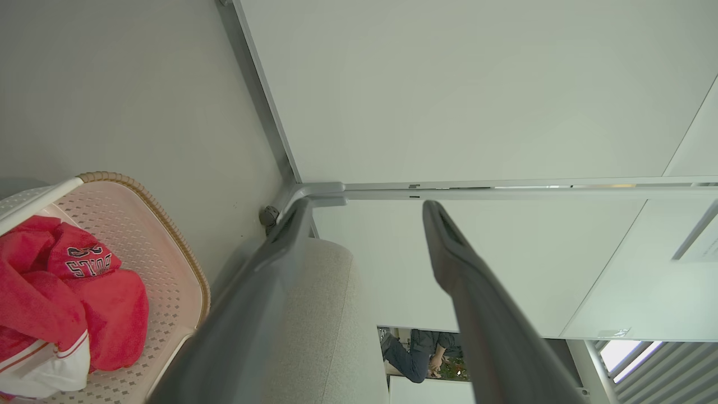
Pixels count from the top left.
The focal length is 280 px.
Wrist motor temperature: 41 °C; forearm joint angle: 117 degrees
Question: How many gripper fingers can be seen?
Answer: There are two gripper fingers in view.

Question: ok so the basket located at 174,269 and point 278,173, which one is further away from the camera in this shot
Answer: Point 278,173

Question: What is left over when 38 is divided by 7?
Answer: Dividing 38 by 7 leaves a remainder of 3.

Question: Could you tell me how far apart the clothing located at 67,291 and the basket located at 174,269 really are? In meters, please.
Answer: 0.141 meters

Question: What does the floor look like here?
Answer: A plain, smooth grey floor.

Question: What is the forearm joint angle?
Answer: 117 degrees

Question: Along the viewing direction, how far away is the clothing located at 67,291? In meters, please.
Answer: 0.301 meters

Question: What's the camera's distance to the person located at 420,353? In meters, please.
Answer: 2.521 meters

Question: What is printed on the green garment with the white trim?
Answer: That garment is red, not green.

